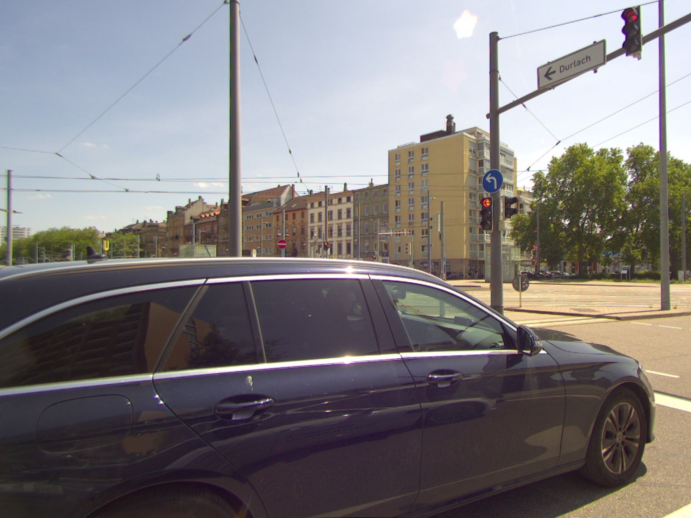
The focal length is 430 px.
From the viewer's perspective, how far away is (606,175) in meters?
57.8

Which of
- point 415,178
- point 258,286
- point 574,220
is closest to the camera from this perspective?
point 258,286

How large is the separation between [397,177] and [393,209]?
566cm

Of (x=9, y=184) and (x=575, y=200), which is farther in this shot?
(x=575, y=200)

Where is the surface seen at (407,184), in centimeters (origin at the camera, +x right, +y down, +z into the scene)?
(1113, -1281, 7530)

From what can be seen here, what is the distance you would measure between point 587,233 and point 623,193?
7724 mm

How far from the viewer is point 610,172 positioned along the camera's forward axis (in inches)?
2242

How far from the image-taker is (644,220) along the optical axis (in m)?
58.4

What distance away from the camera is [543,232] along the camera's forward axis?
62.4 m

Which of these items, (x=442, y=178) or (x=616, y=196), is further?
(x=442, y=178)

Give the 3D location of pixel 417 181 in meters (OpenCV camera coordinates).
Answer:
(12.66, -12.94, 73.50)

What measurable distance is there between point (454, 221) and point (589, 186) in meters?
19.7

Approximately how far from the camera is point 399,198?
76408 mm

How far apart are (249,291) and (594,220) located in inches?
3076

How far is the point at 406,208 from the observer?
7520cm

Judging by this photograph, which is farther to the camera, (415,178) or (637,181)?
(415,178)

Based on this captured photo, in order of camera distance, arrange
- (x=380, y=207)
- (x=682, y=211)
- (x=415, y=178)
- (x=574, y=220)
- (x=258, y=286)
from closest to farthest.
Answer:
(x=258, y=286) < (x=682, y=211) < (x=574, y=220) < (x=415, y=178) < (x=380, y=207)

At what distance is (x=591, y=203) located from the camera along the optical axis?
5910cm

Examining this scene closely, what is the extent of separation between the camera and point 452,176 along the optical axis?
225 ft

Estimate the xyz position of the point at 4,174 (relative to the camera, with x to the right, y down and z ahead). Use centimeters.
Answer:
(-2077, -495, 2699)

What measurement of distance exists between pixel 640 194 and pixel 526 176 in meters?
16.4

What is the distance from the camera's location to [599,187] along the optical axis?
5820 cm

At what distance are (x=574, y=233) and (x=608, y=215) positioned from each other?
499 centimetres
